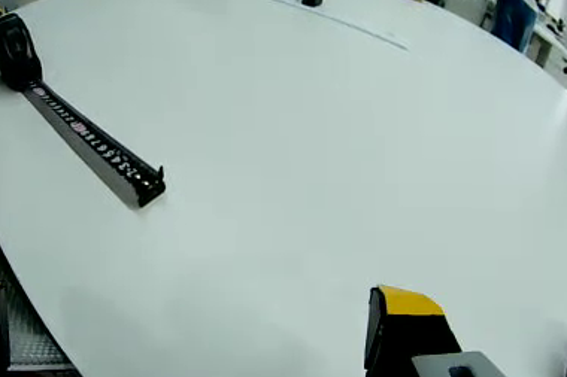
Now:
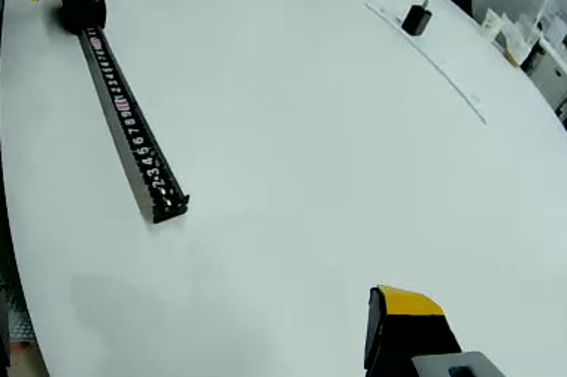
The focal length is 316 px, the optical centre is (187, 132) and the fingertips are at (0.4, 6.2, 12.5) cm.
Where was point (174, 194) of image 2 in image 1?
[149, 175]
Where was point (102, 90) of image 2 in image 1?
[56, 122]
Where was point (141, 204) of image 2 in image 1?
[120, 194]
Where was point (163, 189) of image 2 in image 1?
[138, 175]
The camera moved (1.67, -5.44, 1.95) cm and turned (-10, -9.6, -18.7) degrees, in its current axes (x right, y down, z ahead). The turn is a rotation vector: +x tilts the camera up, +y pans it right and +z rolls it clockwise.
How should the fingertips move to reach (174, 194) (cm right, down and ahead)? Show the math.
In image 1: (149, 175)
Lens distortion: small
With the camera's turn undone = (149, 175) rotated by (10, 9.6, 18.7) degrees = (199, 115)
Disparity in y = 115 - 194 = -79 px
Pixels from centre = 115 - 132 = -17 px
Depth = (focal length * move down - pixels from centre * move ahead) / disparity = (316 * (-5.44) - (-17) * 1.95) / (-79) = (-1719.04 - (-33.15)) / (-79) = -1685.89 / (-79) = 21.3 cm
Right of the camera = (x - centre x) * depth / focal length = (174 - 187) * 21.3 / 316 = -0.9 cm
Down from the camera = (y - centre y) * depth / focal length = (194 - 132) * 21.3 / 316 = 4.2 cm
From the fingertips = (right, down, depth) - fingertips = (-0.9, 4.2, 21.3) - (0.4, 6.2, 12.5) = (-1.3, -2.0, 8.8) cm
Between the fingers? no
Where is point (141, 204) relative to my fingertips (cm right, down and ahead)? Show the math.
In image 1: (120, 194)
Lens distortion: small
With the camera's turn undone = (120, 194) rotated by (10, 9.6, 18.7) degrees = (167, 123)
Disparity in y = 123 - 204 = -81 px
Pixels from centre = 123 - 132 = -9 px
Depth = (focal length * move down - pixels from centre * move ahead) / disparity = (316 * (-5.44) - (-9) * 1.95) / (-81) = (-1719.04 - (-17.55)) / (-81) = -1701.49 / (-81) = 21.0 cm
Right of the camera ≈ -3.2 cm
Down from the camera ≈ 4.9 cm
From the fingertips = (right, down, depth) - fingertips = (-3.2, 4.9, 21.0) - (0.4, 6.2, 12.5) = (-3.6, -1.3, 8.5) cm
Between the fingers? no
